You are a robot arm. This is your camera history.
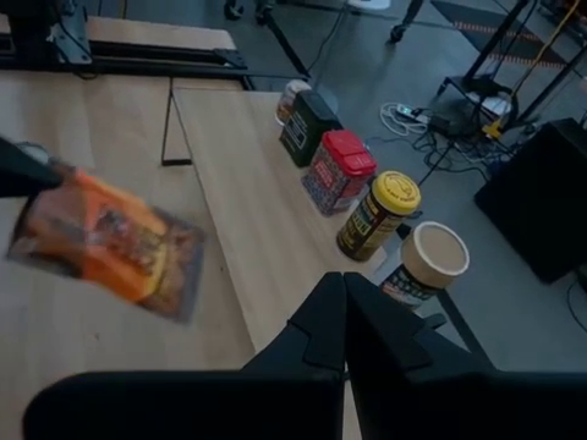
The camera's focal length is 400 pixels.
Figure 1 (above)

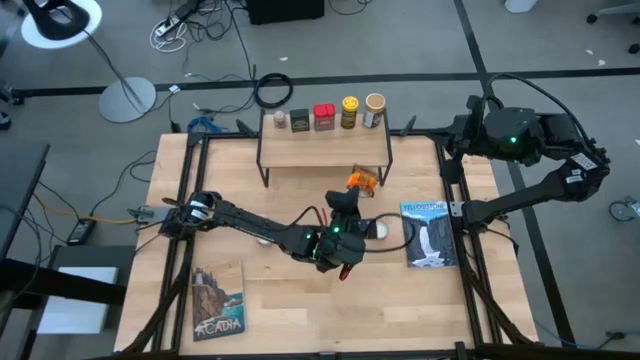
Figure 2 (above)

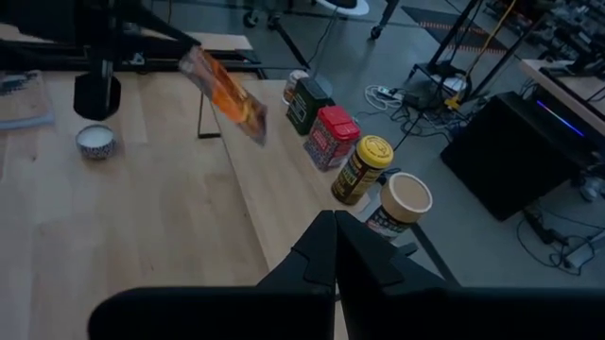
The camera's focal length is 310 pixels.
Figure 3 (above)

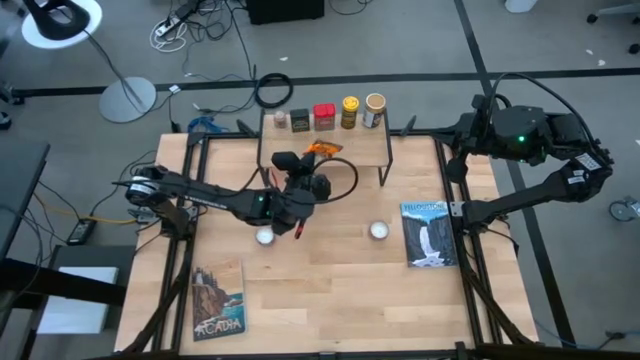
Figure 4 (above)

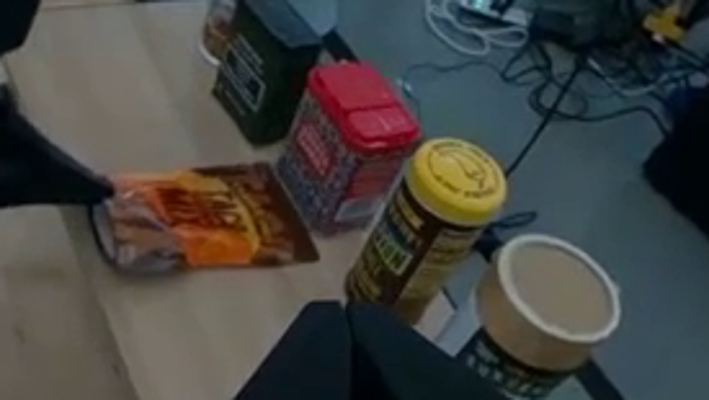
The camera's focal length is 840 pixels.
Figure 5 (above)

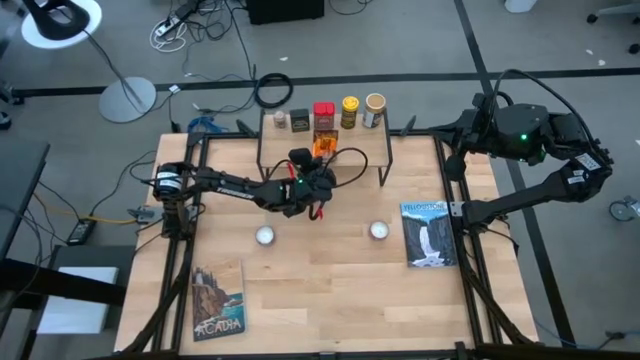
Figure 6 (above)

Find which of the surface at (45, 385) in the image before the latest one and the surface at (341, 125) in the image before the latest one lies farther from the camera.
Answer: the surface at (45, 385) in the image before the latest one
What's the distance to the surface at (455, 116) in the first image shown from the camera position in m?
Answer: around 2.61 m
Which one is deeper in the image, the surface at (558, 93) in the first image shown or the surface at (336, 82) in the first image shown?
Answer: the surface at (558, 93) in the first image shown
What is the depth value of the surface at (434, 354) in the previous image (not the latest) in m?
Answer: around 0.09 m
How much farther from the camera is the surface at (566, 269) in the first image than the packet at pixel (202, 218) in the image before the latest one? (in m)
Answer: 1.34 m
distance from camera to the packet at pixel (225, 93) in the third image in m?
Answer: around 0.33 m
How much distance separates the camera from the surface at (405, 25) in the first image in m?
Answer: around 3.05 m
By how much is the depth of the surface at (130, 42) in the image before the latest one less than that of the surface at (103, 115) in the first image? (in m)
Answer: 0.10 m
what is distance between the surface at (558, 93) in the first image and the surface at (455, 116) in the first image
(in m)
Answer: around 1.05 m
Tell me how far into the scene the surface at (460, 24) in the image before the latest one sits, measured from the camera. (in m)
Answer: around 2.49 m
